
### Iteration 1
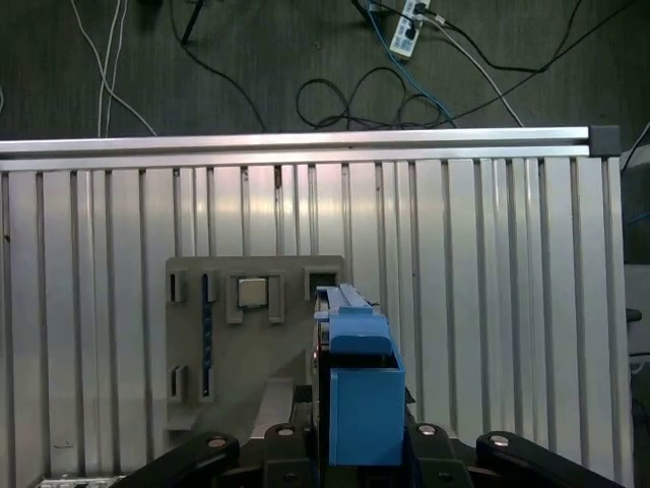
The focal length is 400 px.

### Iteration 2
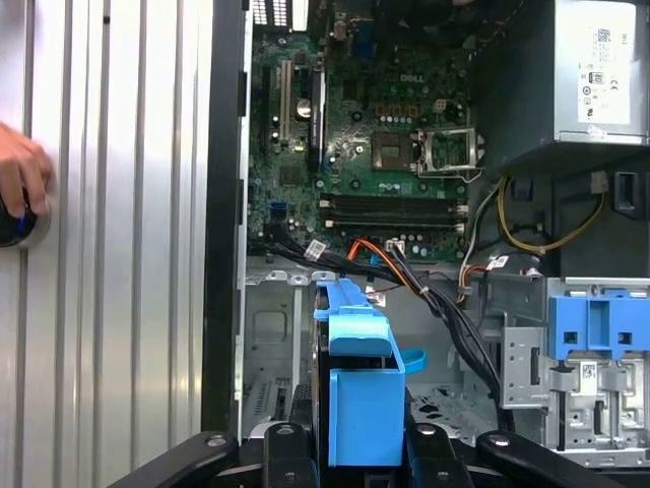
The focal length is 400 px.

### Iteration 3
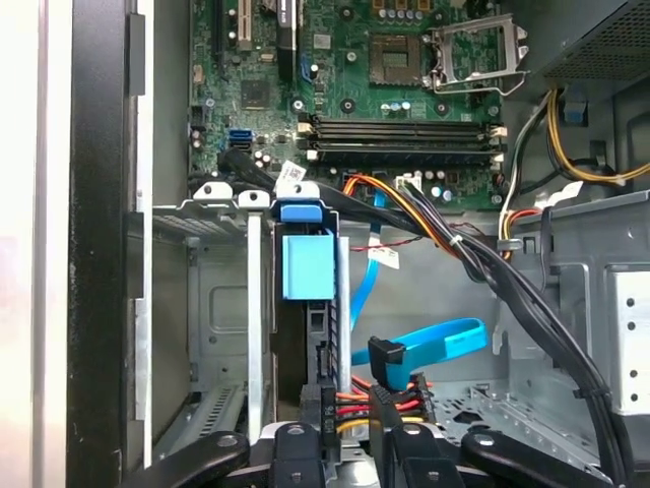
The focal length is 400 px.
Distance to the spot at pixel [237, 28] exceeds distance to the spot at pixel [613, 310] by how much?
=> roughly 12.9 cm
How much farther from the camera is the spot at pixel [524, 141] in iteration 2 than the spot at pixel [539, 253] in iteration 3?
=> 8.9 cm
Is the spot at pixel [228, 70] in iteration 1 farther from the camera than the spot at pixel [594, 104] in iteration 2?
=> yes
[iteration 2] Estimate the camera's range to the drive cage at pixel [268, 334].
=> roughly 44.2 cm
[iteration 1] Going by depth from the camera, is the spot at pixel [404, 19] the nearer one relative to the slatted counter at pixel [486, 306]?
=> no
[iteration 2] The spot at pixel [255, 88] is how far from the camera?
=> roughly 43.2 cm
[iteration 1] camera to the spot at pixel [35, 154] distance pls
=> roughly 47.1 cm
